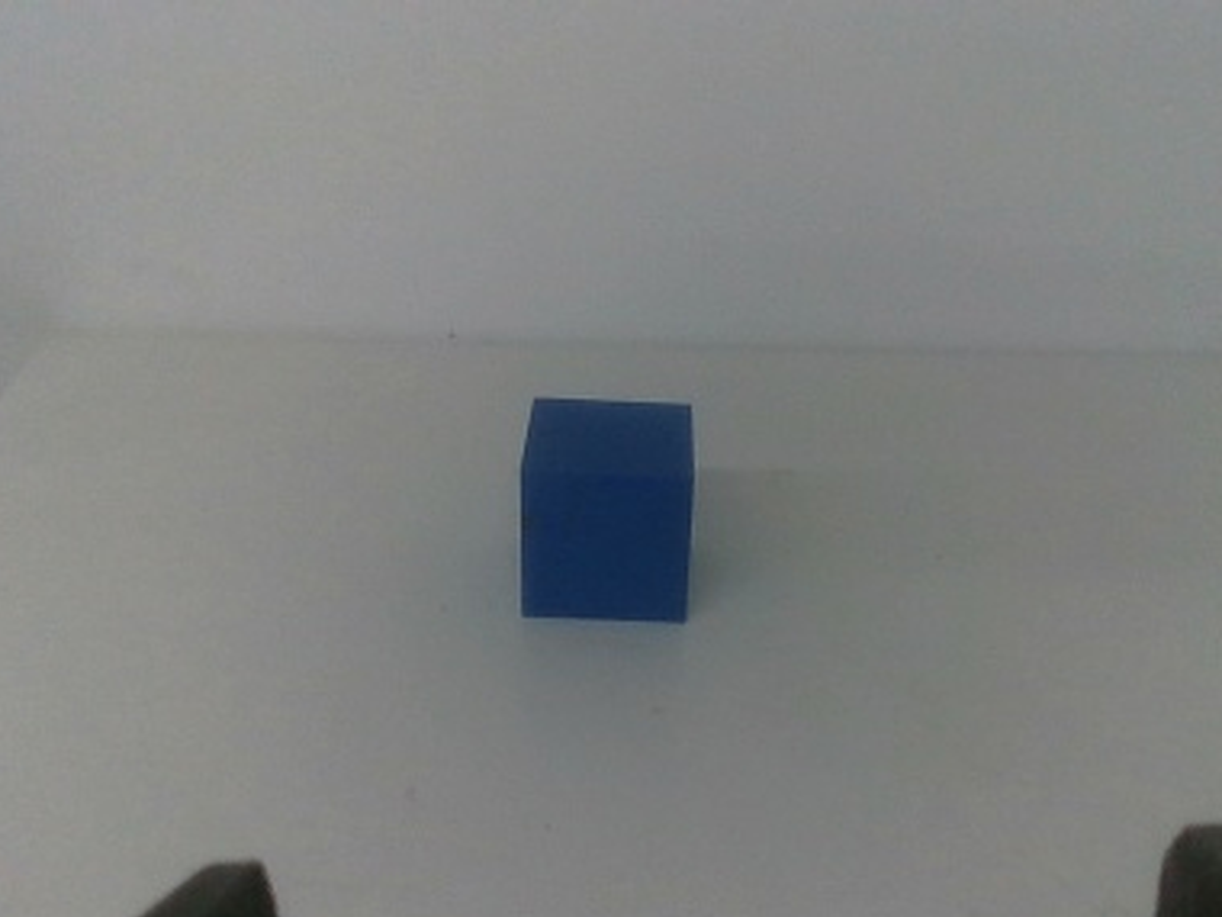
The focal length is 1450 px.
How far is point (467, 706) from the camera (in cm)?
40.4
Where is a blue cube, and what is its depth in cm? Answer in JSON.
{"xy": [606, 448], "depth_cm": 42.5}
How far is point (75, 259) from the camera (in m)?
0.591
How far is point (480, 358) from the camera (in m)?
0.613
